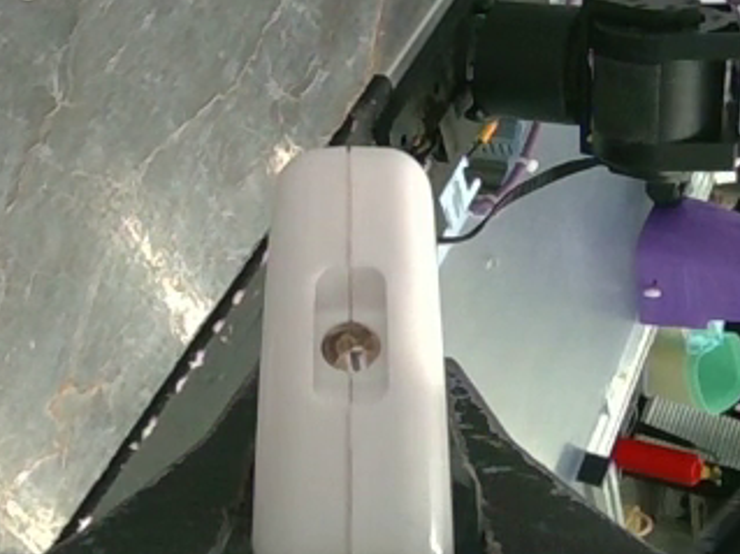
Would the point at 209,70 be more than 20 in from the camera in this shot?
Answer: No.
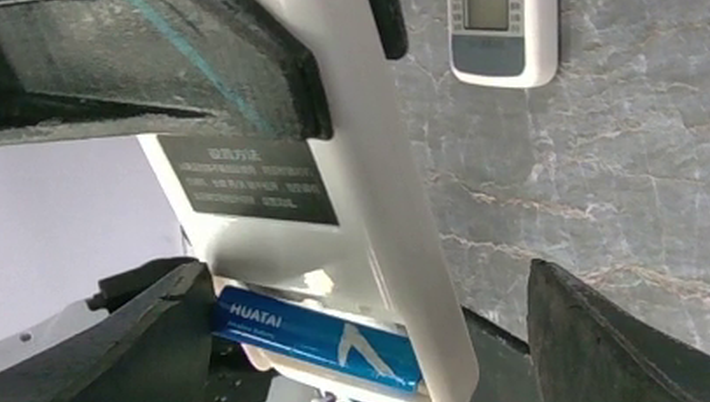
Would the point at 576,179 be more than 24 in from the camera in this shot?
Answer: No.
